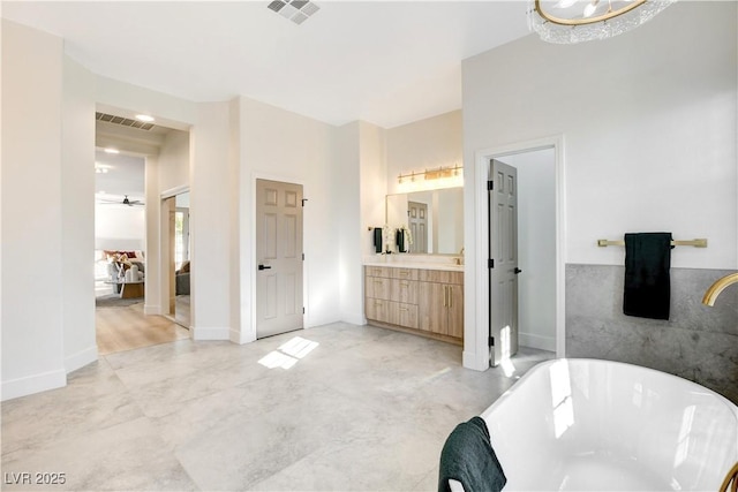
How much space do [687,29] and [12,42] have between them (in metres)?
5.23

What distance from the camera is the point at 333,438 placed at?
2209 mm

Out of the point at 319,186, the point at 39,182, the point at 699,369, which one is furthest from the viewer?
the point at 319,186

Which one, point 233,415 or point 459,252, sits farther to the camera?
point 459,252

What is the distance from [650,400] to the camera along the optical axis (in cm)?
190

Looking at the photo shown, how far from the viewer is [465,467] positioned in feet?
3.71

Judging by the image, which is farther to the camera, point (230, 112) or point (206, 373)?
point (230, 112)

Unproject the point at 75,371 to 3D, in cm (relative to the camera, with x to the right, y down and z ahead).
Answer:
(-293, 126, 335)

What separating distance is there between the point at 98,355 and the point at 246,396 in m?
2.27

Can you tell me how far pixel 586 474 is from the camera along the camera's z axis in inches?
72.6

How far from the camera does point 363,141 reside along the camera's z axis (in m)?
5.24

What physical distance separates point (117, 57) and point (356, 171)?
3069 mm

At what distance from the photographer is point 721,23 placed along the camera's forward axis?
2.20 meters

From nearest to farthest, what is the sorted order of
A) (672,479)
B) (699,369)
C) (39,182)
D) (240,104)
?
1. (672,479)
2. (699,369)
3. (39,182)
4. (240,104)

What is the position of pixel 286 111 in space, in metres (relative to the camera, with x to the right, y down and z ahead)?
(-1.18, -1.93, 4.78)

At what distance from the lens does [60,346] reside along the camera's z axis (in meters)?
3.02

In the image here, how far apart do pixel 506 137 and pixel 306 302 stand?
347 centimetres

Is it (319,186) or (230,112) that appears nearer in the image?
(230,112)

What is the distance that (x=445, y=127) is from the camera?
16.1 ft

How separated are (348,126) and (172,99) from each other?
2.43 metres

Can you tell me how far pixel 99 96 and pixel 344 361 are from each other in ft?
13.1

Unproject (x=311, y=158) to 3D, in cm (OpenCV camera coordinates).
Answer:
(-88, -135, 514)

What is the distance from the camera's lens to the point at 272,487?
1.76m
